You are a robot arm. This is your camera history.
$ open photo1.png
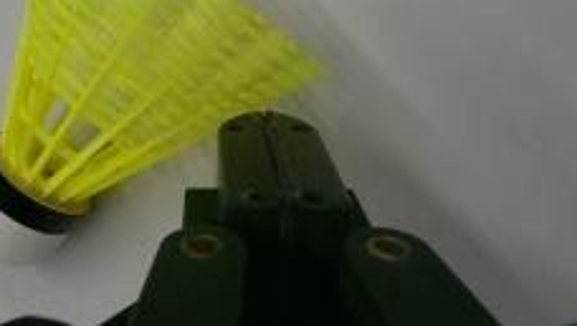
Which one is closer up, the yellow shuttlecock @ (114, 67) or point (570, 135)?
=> the yellow shuttlecock @ (114, 67)
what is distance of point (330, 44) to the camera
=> roughly 0.131 m
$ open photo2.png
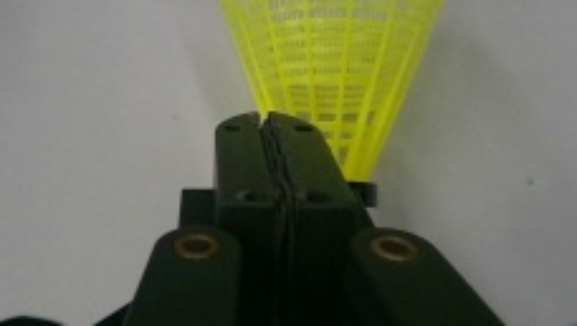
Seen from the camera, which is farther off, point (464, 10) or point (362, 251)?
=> point (464, 10)
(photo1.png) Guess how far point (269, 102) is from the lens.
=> roughly 0.112 m
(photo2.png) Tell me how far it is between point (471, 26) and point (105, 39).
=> roughly 0.123 m
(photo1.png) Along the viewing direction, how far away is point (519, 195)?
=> roughly 0.116 m
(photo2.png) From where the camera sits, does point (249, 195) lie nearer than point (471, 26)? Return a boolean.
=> true
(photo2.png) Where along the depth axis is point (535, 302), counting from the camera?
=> roughly 0.150 m
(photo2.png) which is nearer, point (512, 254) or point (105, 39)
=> point (512, 254)
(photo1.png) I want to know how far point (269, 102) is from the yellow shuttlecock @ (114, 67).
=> roughly 0.034 m
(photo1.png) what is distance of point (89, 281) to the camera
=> roughly 0.121 m
